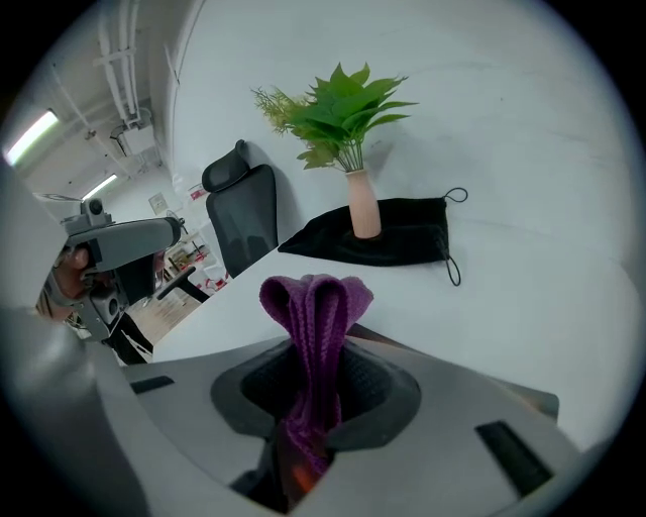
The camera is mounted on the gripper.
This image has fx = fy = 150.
### Answer this for the image: point (x=212, y=304) closer to the camera than point (x=244, y=335)?
no

### What's the camera's distance to point (x=316, y=200)? I need it in m. Round it.
That's 0.51 m.

### Camera distance of point (x=428, y=350)? I need it in m. Round it.
Its depth is about 0.11 m.

### Could you estimate how far point (x=212, y=337) is from the camera? I need it in m. Round it.
I'd say 0.19 m.

### Say how far point (x=316, y=200) is from point (x=422, y=157). I need it in m. Round it.
Looks like 0.35 m.

